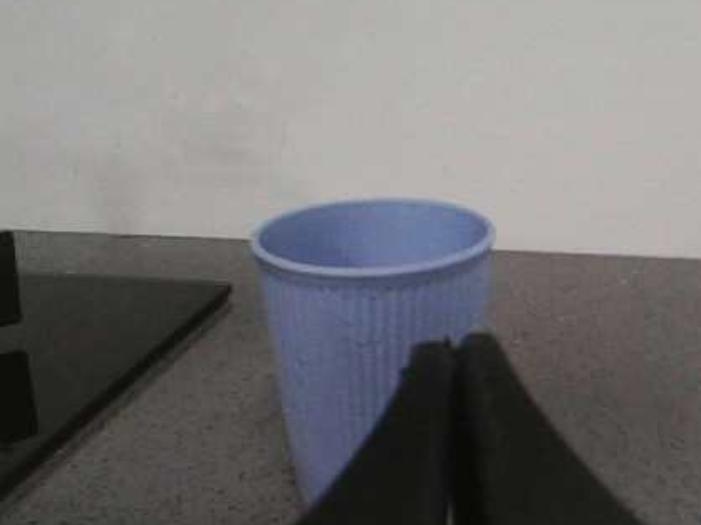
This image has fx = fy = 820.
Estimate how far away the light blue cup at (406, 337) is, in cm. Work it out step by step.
True size: about 6.8 cm
Edges: (276, 362), (481, 323)
Size in the image = sqrt((481 - 276)^2 + (362 - 323)^2) = 209 px
Distance from the camera = focal length * true size / size in the image = 820 * 6.8 / 209 = 26.7 cm
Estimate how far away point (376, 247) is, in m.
0.314
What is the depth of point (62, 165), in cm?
61.9
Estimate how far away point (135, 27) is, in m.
0.587
